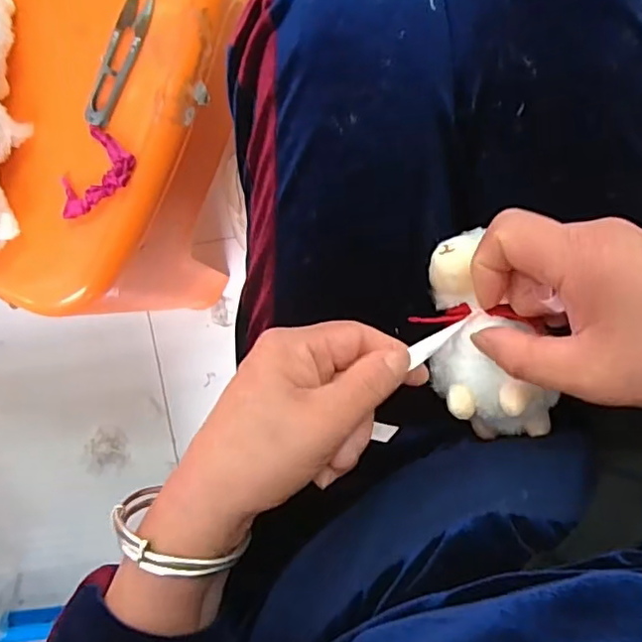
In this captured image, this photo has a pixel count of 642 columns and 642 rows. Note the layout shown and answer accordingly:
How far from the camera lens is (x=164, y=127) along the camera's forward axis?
0.429m

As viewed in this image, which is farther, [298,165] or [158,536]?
[298,165]

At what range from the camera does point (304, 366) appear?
0.912 ft

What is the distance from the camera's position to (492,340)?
0.280 m

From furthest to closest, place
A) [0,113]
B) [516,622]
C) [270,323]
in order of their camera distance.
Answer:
[0,113], [270,323], [516,622]

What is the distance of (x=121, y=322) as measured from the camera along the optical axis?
802 millimetres

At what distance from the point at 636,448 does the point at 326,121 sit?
22.7cm

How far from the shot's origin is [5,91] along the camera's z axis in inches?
17.47

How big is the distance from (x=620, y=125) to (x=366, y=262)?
13.8 centimetres

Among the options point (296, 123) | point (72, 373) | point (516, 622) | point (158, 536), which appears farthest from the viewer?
point (72, 373)

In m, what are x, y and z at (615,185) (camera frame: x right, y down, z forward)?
(0.145, -0.067, 0.286)

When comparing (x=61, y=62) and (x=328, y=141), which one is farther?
(x=61, y=62)

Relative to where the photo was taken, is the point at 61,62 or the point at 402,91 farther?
the point at 61,62

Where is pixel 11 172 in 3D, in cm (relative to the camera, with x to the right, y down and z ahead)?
(-23.9, -11.5, 44.8)

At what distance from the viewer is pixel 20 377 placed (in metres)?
0.821

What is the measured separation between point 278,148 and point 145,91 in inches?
6.94

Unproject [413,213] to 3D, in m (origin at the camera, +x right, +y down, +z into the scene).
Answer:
(0.049, -0.057, 0.309)

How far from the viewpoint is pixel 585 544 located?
0.871ft

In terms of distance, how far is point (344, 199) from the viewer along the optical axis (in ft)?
0.983

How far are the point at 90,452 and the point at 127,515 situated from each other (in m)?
0.576

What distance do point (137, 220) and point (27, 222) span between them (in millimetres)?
85

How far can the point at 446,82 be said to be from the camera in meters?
0.300

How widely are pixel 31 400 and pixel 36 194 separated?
467 millimetres
